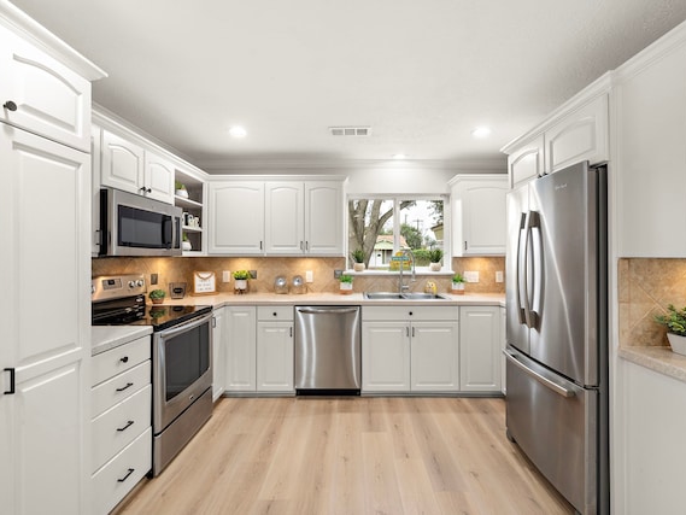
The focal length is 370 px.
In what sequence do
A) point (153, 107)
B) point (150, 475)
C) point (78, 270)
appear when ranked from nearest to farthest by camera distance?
point (78, 270)
point (150, 475)
point (153, 107)

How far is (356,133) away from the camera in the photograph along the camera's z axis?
3191mm

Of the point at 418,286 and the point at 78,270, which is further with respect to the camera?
the point at 418,286

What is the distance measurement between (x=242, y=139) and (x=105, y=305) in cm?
180

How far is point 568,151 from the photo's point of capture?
6.23 feet

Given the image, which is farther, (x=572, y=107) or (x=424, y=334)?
(x=424, y=334)

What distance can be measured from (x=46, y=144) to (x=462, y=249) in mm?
3351

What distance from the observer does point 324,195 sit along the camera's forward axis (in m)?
3.81

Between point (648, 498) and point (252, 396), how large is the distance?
291 cm

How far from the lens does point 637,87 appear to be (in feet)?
5.19

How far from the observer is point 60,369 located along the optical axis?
1.49m

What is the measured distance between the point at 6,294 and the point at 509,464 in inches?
106

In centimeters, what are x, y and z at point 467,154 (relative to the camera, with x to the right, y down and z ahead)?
(132, -108, 384)

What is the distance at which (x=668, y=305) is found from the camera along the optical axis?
167 cm

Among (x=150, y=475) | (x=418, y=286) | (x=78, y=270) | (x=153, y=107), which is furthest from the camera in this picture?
(x=418, y=286)

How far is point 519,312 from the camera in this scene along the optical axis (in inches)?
90.7

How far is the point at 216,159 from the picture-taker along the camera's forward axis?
13.5ft

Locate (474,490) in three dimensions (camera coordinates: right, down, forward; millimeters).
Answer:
(742, 1311, 2044)

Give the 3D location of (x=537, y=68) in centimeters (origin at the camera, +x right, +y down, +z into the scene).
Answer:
(112, -109, 209)

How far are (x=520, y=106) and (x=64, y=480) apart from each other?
330 centimetres

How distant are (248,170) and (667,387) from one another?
12.9ft

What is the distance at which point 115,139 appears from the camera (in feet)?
7.66

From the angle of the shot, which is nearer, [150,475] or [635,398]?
[635,398]
